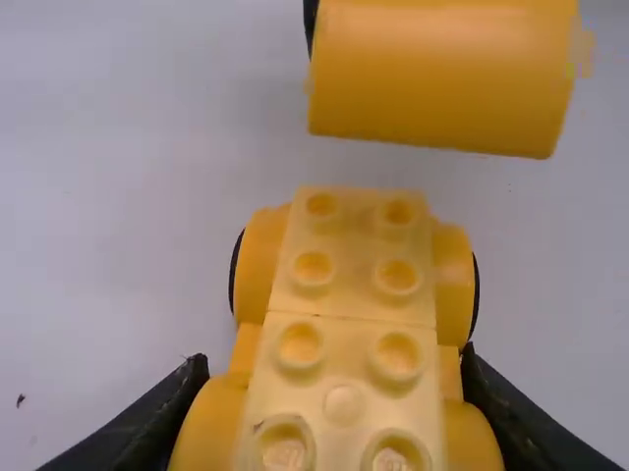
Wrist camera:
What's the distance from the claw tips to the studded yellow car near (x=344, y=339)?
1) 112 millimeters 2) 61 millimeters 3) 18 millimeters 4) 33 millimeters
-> 4
